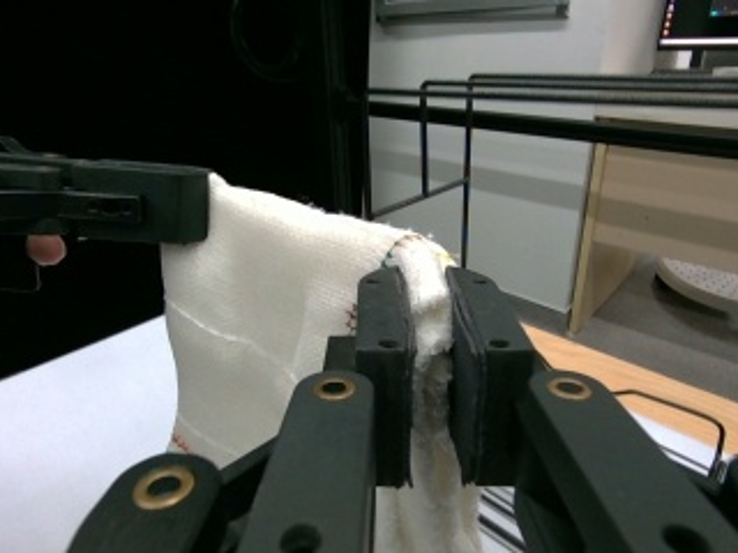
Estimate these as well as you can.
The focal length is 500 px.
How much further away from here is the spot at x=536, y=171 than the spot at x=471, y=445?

Approximately 138 centimetres

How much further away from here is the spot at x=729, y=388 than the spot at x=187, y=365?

Approximately 113 centimetres

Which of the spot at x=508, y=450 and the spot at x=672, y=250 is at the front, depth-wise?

The spot at x=508, y=450

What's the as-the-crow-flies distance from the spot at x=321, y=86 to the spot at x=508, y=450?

Approximately 156 centimetres

